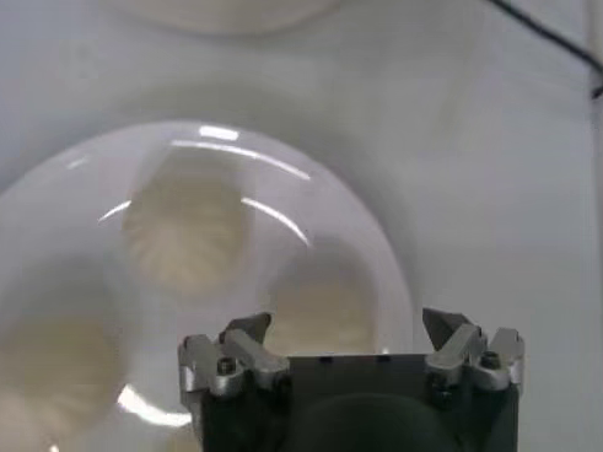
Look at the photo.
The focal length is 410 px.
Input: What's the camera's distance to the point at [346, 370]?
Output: around 0.155 meters
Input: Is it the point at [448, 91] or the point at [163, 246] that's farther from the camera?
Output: the point at [448, 91]
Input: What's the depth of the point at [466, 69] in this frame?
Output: around 0.355 meters
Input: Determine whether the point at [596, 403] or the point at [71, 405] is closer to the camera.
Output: the point at [71, 405]
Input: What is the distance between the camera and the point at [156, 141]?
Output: around 0.300 meters
